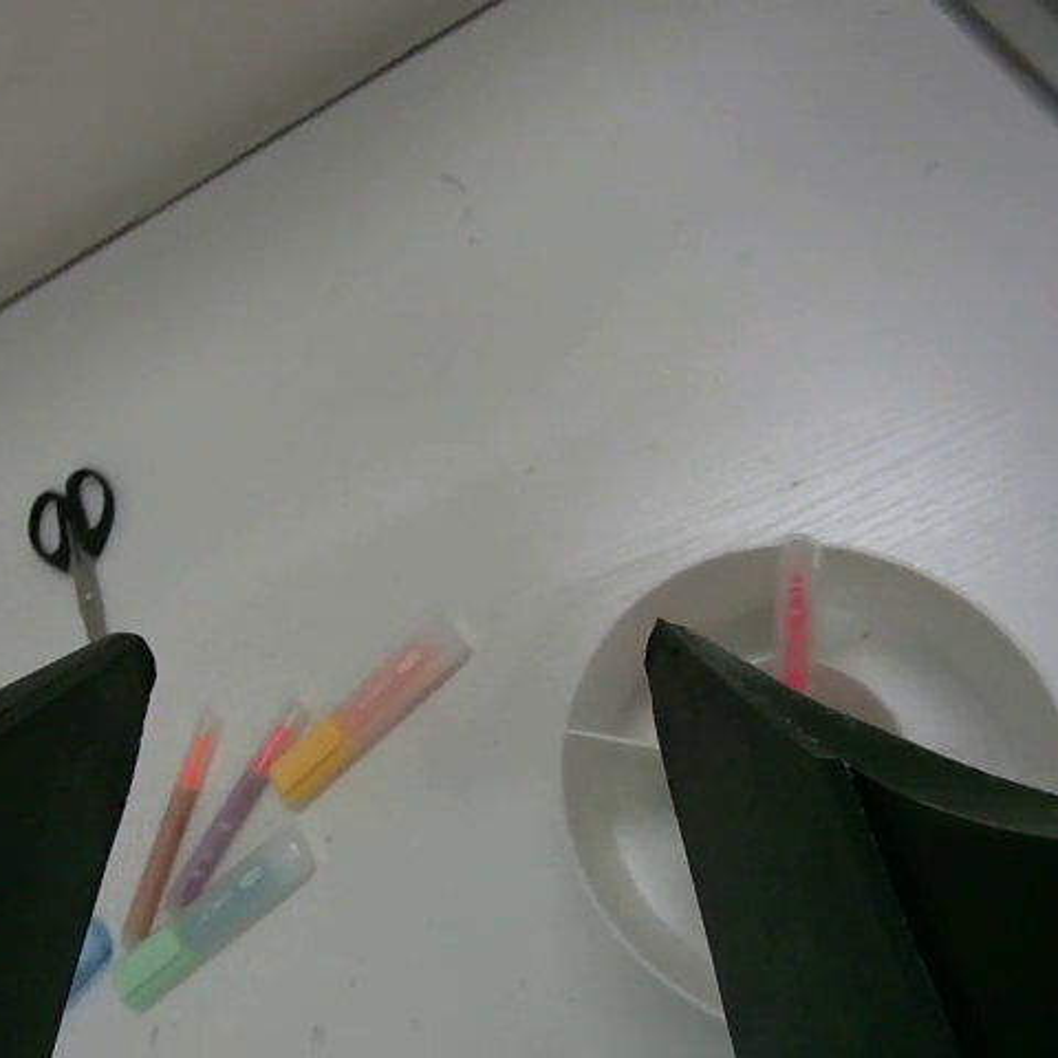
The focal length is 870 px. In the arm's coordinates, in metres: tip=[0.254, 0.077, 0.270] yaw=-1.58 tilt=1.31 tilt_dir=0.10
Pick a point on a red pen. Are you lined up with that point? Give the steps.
Red pen: at (799, 618)
Spot straight below the gripper: (613, 777)
Error right in the picture ≈ 0.067 m
Error up in the picture ≈ 0.042 m
Picture right, in the arm's axes = (cos(yaw), sin(yaw)) = (cos(-1.58), sin(-1.58)) = (-0.009, -1.000)
Picture up, in the arm's axes = (-sin(yaw), cos(yaw)) = (1.000, -0.009)
Move = error right × picture right + error up × picture up = 0.067 × (-0.009, -1.000) + 0.042 × (1.000, -0.009) = (0.041, -0.067) m
Target = tip + move = (0.254, 0.077) + (0.041, -0.067) = (0.295, 0.010) m
Distance to move = √(0.041² + (-0.067)²) = 0.079 m
Lined up (within 0.02 m)? 0.079 ≥ 0.02, so no
